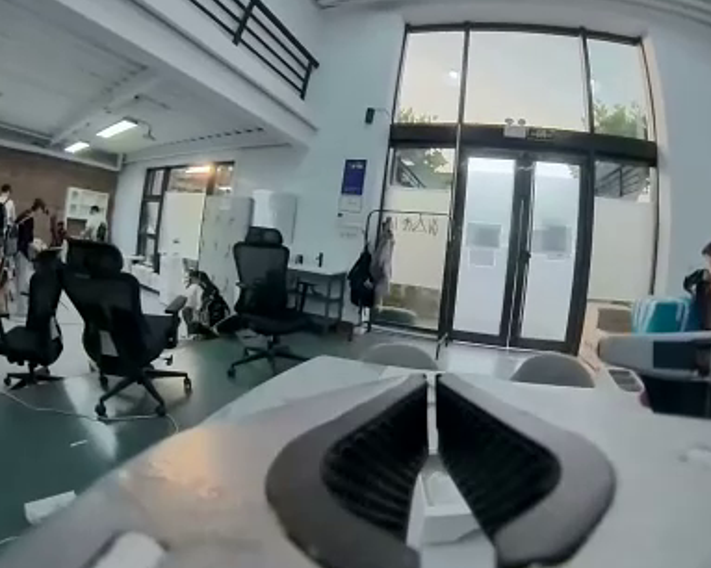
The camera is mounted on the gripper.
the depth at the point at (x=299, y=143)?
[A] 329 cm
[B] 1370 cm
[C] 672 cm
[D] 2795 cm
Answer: A
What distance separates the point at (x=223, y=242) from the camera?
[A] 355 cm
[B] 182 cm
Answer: A
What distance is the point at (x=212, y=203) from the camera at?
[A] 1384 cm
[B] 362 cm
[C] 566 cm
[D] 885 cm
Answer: B
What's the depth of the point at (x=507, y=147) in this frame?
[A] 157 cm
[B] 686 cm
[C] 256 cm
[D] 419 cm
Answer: C
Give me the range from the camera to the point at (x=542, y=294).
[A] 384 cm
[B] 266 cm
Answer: B
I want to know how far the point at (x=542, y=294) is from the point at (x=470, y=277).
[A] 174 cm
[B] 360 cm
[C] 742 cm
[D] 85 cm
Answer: D
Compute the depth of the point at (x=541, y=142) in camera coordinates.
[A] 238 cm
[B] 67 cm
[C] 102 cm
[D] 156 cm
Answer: A
